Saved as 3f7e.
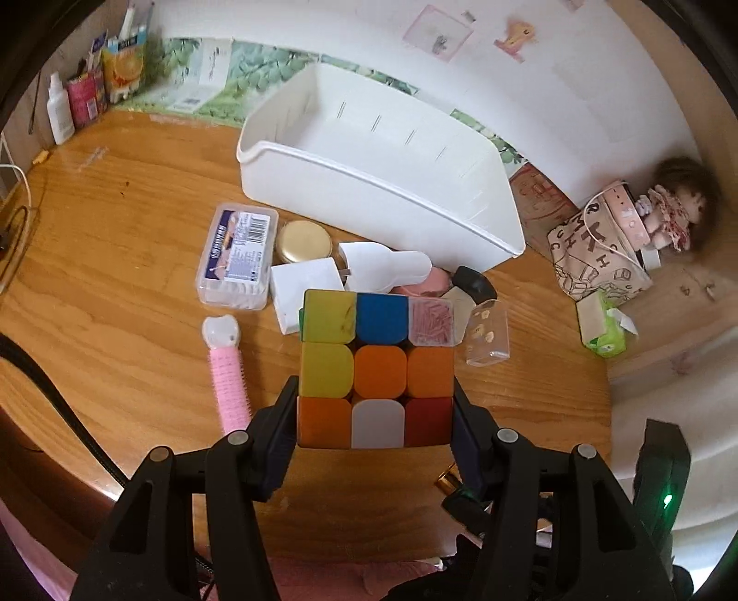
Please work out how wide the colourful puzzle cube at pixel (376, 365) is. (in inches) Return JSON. {"estimate_in": 2.0}
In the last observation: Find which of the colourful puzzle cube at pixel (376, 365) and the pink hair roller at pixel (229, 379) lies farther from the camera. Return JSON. {"estimate": "pink hair roller"}
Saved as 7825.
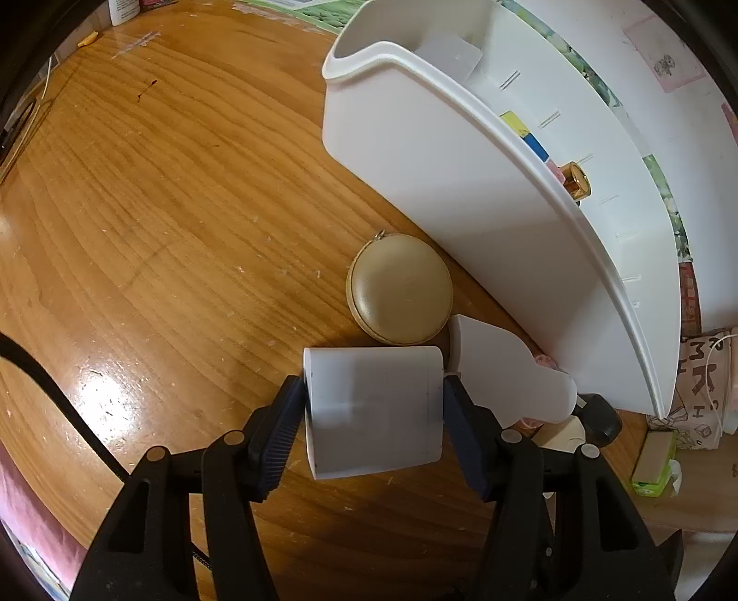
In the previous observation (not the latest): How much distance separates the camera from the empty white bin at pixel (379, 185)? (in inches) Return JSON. {"estimate_in": 8.8}
